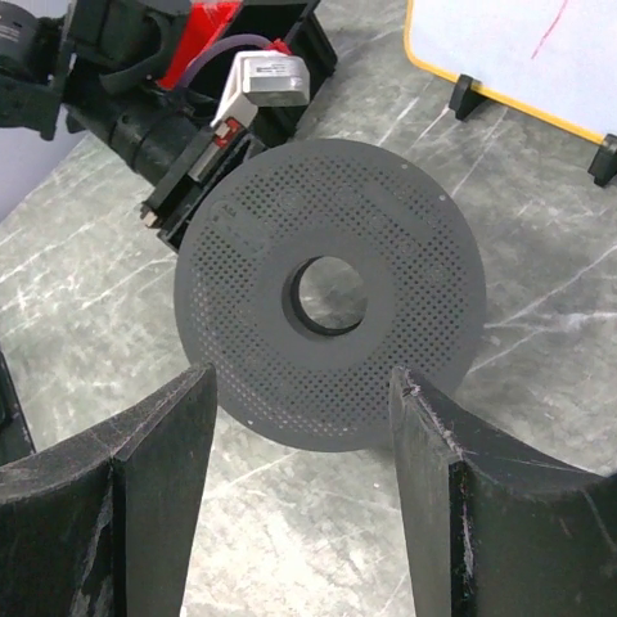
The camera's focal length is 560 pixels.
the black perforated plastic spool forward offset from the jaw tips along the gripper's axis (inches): 7.5
